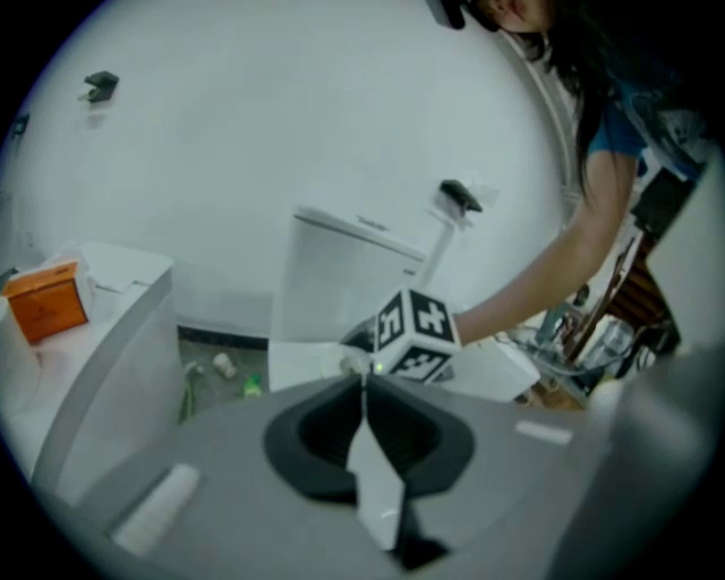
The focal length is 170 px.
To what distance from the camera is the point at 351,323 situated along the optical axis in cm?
45.2

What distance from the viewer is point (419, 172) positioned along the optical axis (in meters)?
0.667

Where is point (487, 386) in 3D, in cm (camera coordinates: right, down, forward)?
(51.5, 40.5, 56.4)

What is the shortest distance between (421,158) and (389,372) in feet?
2.838

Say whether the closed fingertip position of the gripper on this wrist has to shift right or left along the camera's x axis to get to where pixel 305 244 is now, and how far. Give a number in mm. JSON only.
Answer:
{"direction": "left", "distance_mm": 118}

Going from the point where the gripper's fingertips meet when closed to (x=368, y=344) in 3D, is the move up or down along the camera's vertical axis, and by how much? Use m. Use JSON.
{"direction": "down", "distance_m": 0.039}

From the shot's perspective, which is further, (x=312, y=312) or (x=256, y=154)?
(x=256, y=154)

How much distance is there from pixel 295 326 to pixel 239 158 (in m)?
0.594

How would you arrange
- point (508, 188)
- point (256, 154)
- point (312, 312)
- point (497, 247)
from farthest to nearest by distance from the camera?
point (497, 247)
point (508, 188)
point (256, 154)
point (312, 312)

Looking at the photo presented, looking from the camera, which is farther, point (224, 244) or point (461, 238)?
point (461, 238)

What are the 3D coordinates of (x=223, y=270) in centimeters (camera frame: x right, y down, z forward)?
(-55.1, -7.8, 55.7)

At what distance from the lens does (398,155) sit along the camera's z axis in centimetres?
60.2

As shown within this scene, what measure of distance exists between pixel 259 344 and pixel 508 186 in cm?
187.0

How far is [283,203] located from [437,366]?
0.662 meters

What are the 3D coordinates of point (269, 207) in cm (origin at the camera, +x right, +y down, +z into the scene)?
(-34.2, -29.6, 53.3)

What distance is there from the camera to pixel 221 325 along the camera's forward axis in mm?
641

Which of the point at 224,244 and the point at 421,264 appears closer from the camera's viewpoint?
the point at 421,264

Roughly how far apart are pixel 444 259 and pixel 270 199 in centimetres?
94.0

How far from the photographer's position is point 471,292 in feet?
4.110

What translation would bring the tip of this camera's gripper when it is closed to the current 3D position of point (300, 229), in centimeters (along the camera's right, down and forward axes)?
(-12.3, -16.3, 17.9)

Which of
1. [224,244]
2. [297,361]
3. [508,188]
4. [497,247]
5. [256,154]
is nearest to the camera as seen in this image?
[297,361]

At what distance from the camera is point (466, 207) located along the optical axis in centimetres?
75.1

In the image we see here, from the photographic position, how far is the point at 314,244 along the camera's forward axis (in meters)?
0.312

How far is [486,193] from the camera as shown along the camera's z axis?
691mm

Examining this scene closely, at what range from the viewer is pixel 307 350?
1.207ft

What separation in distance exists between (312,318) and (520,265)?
2199 millimetres

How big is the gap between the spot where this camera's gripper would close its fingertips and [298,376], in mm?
261
